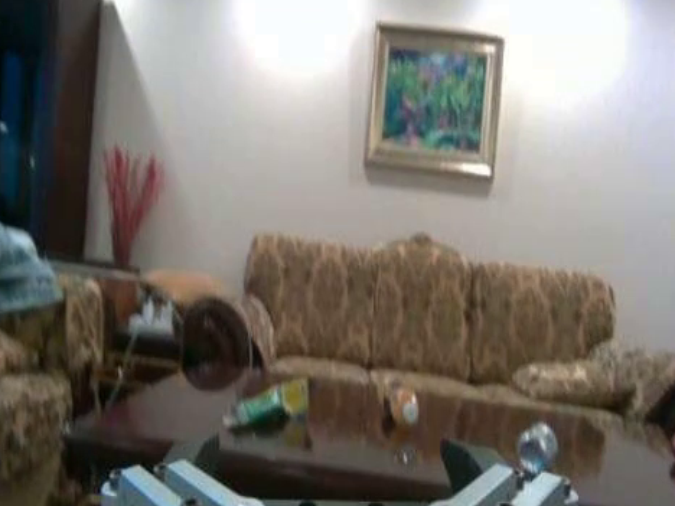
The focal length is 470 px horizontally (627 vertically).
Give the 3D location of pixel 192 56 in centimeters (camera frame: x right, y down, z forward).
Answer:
(-93.6, -93.9, 300.0)

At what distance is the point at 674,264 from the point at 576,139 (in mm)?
797

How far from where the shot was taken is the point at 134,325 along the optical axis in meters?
2.13

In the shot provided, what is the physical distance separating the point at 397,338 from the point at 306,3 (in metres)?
1.67

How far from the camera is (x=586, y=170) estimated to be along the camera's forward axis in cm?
293.5

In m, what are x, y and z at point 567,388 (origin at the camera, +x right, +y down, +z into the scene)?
(0.994, 0.445, 2.073)

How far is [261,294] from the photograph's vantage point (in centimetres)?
258.6

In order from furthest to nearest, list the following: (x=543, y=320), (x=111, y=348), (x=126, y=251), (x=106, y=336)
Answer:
1. (x=126, y=251)
2. (x=543, y=320)
3. (x=111, y=348)
4. (x=106, y=336)

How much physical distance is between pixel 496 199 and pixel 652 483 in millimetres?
2117

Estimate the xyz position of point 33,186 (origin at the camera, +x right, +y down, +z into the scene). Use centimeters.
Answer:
(-173.6, -28.5, 257.2)

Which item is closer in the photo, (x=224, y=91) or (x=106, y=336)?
(x=106, y=336)

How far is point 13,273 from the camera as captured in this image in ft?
4.61

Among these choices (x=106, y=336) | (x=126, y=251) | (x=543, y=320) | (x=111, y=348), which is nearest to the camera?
(x=106, y=336)

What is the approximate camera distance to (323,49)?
2997mm

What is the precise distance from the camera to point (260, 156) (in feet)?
9.74

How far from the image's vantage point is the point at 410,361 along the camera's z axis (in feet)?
8.27

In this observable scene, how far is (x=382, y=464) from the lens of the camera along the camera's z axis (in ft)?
2.68

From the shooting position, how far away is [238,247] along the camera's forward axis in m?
2.94

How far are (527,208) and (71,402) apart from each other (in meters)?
2.57

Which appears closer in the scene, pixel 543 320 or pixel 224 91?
pixel 543 320

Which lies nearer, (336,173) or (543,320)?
(543,320)

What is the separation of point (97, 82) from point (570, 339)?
3056 millimetres

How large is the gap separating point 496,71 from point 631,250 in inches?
44.64
